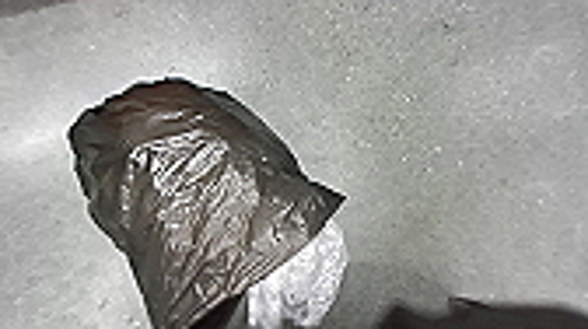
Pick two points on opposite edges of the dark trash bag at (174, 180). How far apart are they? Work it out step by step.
Real size ≈ 25.9 cm
Edge pixels: (106, 104), (260, 276)
Size in pixels = √((260 − 106)² + (276 − 104)²) = 231 px
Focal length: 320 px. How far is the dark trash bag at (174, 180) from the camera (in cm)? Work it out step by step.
Distance from the camera = focal length × real size ÷ size in pixels = 320 × 25.9 ÷ 231 = 35.9 cm
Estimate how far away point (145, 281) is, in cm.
36.0
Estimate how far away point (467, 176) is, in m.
0.743
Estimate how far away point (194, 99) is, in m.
0.374
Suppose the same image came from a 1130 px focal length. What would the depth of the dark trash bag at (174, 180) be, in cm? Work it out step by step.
Distance from the camera = focal length × real size ÷ size in pixels = 1130 × 25.9 ÷ 231 = 126.7 cm
